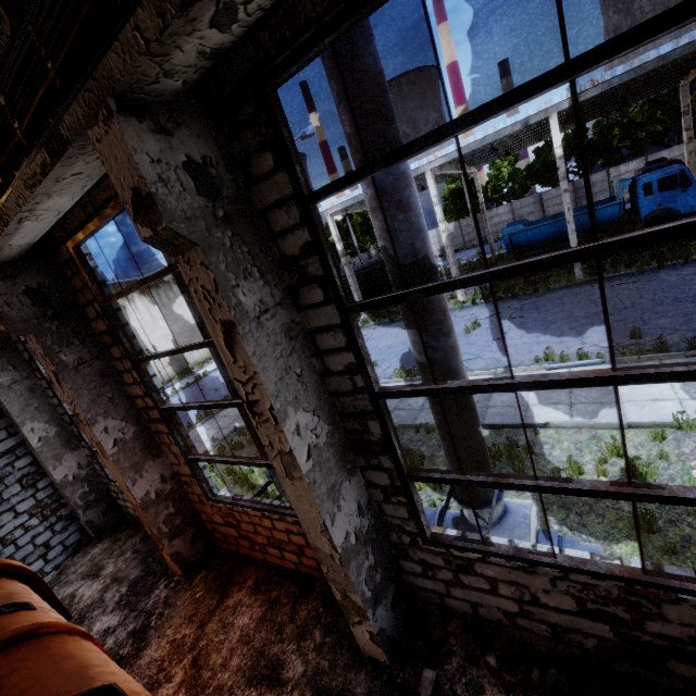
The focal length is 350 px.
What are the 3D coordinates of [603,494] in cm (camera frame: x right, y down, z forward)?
(215, 123, 293)

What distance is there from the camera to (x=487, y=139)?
55.9 feet

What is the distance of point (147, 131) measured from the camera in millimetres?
2623

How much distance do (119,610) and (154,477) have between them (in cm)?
282

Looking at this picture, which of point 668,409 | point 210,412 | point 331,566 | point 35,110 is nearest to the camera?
point 35,110

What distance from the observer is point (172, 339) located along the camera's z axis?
99.0 ft

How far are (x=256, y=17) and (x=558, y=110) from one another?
18496 millimetres

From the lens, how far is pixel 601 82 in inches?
555

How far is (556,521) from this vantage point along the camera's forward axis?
19.4ft

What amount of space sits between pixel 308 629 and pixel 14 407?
8.52 m

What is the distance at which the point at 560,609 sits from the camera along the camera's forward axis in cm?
363

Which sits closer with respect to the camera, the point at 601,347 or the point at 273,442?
the point at 273,442

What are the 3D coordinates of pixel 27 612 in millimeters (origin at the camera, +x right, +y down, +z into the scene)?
(-4508, 3727, 4898)

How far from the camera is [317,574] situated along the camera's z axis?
5.87 metres

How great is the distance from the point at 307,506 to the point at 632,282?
56.5 feet

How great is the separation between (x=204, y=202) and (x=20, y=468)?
9796 millimetres

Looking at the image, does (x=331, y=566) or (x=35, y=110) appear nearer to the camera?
(x=35, y=110)

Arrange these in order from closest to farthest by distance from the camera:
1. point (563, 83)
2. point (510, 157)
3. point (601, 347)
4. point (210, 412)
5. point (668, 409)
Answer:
point (563, 83) < point (668, 409) < point (601, 347) < point (210, 412) < point (510, 157)

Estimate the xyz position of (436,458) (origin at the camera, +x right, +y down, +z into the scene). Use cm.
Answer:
(217, 270, 851)

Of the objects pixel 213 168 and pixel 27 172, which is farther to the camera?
pixel 27 172

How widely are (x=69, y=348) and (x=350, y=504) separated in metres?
5.35

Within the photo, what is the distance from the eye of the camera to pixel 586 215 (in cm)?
1862

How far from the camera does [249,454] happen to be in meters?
12.1
